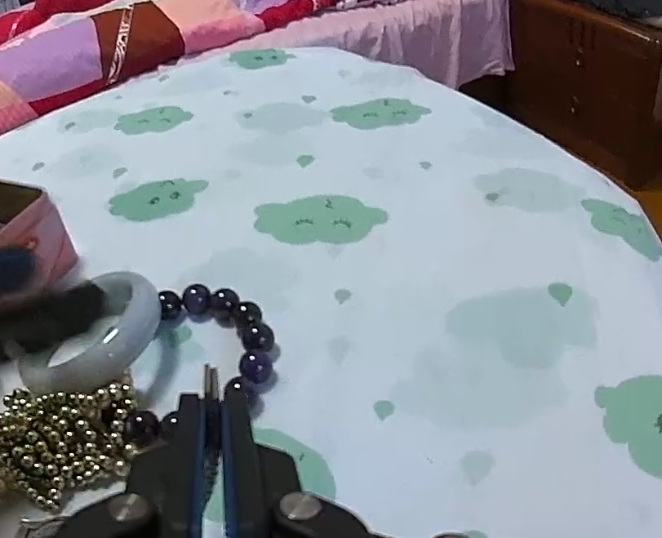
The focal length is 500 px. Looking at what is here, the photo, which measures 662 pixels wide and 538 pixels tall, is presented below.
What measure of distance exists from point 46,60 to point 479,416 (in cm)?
98.8

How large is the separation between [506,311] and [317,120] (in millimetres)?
207

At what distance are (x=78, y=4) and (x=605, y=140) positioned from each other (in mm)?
1491

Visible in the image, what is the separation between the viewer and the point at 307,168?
0.31m

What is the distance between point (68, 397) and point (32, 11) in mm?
1230

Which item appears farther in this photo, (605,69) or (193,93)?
(605,69)

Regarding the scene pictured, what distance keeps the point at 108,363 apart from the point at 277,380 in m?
0.07

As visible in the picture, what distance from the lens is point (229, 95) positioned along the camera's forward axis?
1.305 ft

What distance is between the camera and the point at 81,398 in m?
0.17

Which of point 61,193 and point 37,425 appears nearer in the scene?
point 37,425

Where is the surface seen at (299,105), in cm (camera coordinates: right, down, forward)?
(-2.0, -12.4, 36.9)

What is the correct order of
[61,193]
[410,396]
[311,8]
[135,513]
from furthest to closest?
[311,8] > [61,193] > [410,396] > [135,513]

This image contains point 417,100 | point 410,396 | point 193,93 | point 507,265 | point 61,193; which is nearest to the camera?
point 410,396

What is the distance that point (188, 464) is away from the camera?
0.282 feet

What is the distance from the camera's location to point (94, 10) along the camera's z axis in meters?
0.96

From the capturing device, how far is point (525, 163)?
28.7 centimetres

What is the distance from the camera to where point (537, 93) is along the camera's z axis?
4.682 ft

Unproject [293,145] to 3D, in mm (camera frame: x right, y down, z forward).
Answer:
(-23, -82, 328)

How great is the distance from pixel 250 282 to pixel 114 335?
0.08 metres

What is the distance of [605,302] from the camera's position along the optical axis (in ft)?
0.66

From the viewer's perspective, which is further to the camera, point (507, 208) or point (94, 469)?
point (507, 208)

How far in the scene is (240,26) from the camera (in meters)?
1.01

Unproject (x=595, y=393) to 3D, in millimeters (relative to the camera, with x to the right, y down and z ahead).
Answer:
(104, 45, 168)
